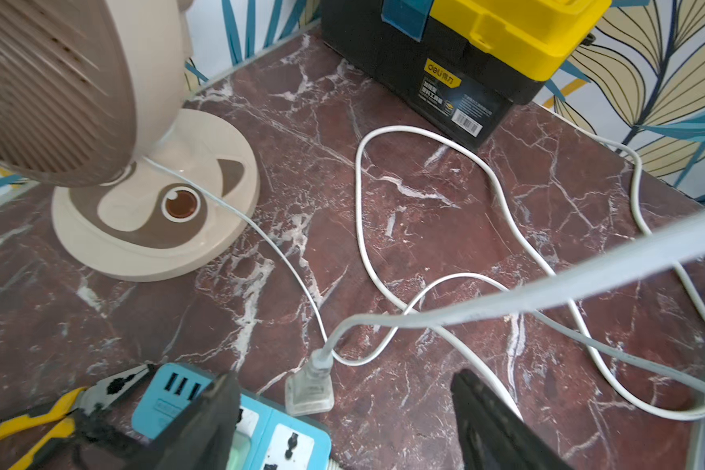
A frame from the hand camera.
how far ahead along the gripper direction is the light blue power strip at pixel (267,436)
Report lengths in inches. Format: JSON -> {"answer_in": 2.4}
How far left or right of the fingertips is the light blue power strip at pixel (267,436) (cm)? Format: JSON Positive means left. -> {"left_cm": 6.3}
